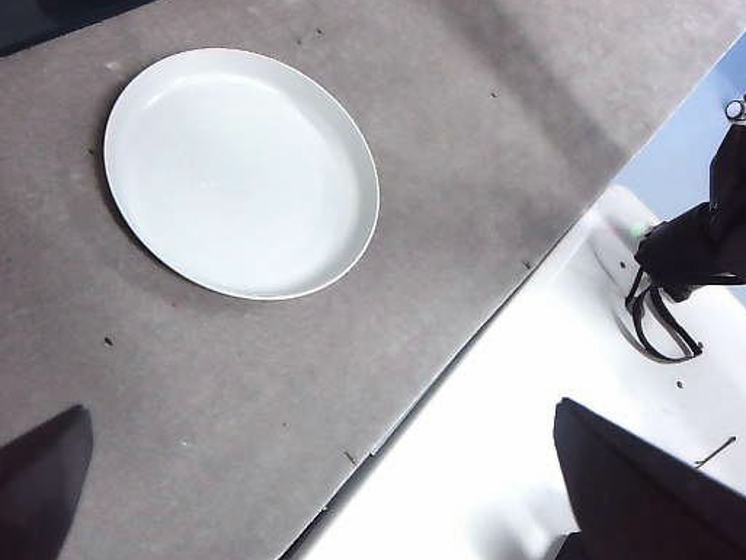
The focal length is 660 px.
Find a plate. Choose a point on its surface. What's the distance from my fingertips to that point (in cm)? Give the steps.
Where the fingertips would meet: at (330, 419), depth ~ 12.3 cm
Plate: at (242, 169), depth ~ 45.1 cm
Forward = object depth - fingertip depth = 45.1 - 12.3 = 32.8 cm
Right of the fingertips ~ -5.8 cm
Down from the fingertips ~ -9.2 cm
Distance = sqrt(forward**2 + right**2 + down**2) = sqrt(32.8**2 + (-5.8)**2 + (-9.2)**2) = 34.6 cm
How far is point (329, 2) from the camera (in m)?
0.551
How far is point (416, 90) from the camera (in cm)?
55.1
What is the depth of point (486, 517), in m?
0.425
